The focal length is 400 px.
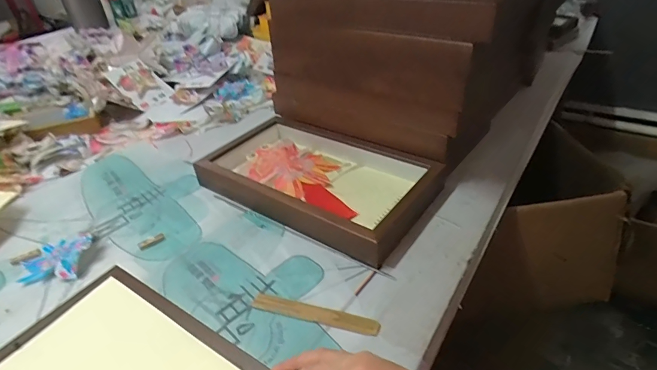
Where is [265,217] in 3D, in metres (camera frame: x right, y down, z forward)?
(-0.094, 0.049, 0.593)

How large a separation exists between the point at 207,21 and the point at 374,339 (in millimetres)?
1156

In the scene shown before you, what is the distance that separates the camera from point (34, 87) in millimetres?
1067

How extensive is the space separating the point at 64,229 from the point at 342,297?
17.54 inches

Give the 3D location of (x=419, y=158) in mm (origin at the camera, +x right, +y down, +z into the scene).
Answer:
(139, -40, 604)

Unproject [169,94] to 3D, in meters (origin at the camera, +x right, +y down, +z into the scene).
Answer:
(-0.410, -0.233, 1.022)

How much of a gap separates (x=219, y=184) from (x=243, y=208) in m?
0.056

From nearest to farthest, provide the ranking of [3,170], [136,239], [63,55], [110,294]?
[110,294]
[136,239]
[3,170]
[63,55]

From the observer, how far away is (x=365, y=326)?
428mm

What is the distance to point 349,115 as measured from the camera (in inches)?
26.12

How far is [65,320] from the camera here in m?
0.415

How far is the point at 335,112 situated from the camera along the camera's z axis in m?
0.679

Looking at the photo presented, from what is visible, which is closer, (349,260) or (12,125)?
(349,260)

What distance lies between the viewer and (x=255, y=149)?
702mm

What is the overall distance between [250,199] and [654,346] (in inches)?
44.07

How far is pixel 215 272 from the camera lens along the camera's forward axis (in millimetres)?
509

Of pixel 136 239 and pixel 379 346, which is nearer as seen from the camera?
pixel 379 346

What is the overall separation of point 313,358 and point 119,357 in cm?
19.8

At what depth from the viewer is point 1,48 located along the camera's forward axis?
1.329 metres

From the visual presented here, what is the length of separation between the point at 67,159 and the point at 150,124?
17.8cm

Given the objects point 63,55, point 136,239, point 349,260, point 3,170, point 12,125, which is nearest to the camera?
point 349,260

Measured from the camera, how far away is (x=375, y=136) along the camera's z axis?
65.6 centimetres

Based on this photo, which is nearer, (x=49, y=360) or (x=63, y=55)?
(x=49, y=360)
